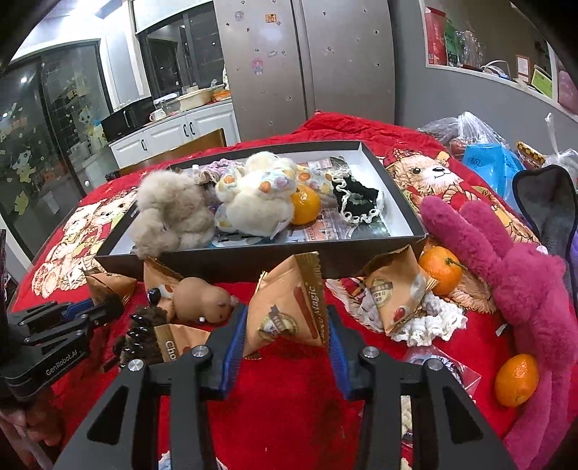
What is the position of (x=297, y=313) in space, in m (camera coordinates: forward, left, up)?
(0.099, -0.006, -0.029)

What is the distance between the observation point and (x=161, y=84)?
57.42 inches

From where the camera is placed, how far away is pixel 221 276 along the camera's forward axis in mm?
171

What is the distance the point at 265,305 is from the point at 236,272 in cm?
7.1

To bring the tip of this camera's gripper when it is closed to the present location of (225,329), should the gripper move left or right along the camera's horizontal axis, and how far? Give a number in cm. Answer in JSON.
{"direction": "left", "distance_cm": 2.7}

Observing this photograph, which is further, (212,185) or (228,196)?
(212,185)

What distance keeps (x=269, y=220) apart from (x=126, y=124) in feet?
6.638

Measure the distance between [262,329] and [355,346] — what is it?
4.4 cm

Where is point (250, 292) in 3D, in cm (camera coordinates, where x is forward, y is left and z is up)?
(16.8, 2.7, -3.3)

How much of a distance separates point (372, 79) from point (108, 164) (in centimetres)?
231.7

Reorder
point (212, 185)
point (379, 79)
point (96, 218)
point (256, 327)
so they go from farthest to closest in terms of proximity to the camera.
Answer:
point (379, 79)
point (96, 218)
point (212, 185)
point (256, 327)

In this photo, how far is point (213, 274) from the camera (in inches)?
6.64

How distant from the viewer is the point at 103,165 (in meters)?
1.508

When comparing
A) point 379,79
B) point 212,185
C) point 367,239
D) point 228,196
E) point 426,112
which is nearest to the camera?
point 367,239

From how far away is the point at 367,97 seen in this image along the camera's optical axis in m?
0.910

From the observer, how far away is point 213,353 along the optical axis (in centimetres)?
7.6

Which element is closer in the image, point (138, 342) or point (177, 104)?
point (138, 342)

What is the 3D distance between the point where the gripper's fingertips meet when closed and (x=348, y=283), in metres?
0.059

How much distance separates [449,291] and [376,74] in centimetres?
121.0

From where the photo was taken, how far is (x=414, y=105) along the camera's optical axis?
80.1cm

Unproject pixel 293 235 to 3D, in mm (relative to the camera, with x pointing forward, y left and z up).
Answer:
(199, -8, 12)

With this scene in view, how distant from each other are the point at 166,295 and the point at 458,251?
0.767 ft

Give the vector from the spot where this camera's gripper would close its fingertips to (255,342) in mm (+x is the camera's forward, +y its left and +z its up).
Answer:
(-27, 15, -9)

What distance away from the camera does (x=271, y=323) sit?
0.100m

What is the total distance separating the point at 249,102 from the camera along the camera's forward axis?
0.975 metres

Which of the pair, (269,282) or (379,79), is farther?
(379,79)

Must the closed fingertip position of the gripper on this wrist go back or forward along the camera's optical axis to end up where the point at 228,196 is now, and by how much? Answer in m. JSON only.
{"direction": "forward", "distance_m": 0.030}
